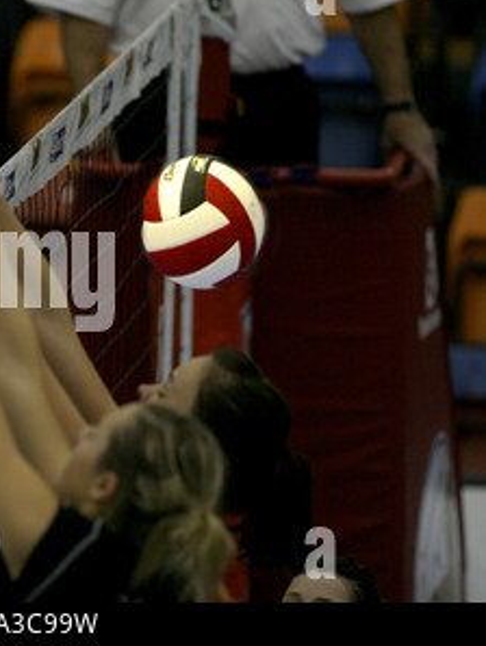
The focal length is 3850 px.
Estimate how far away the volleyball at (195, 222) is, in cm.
734.8
